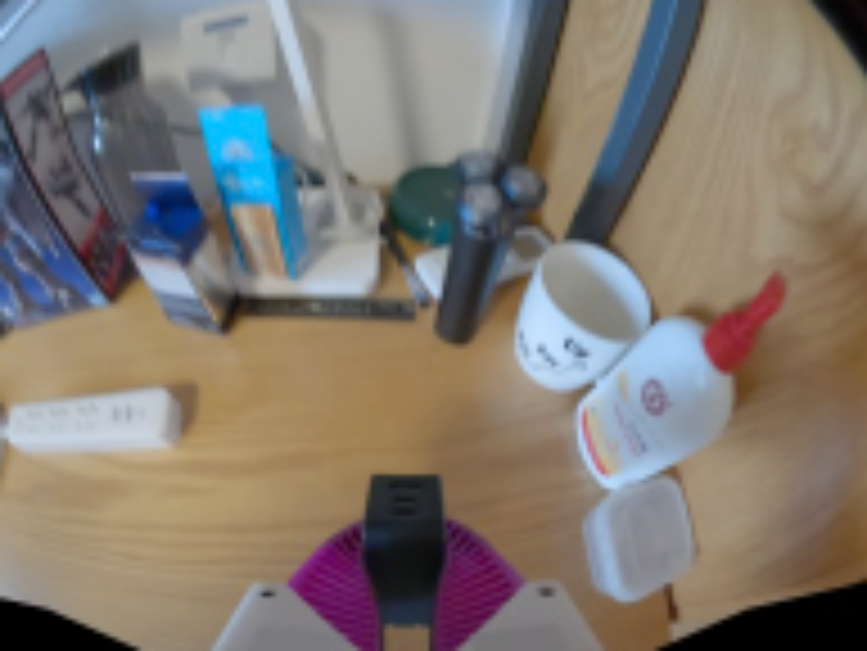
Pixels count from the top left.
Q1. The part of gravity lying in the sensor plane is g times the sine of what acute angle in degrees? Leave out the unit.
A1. 36

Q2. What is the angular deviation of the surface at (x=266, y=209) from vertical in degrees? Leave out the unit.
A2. 1

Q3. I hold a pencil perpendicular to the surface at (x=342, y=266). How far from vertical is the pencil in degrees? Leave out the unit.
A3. 6

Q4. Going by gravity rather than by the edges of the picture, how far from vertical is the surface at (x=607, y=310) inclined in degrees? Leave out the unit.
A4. 72

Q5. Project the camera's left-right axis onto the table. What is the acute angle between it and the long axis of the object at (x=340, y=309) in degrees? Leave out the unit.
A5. 4

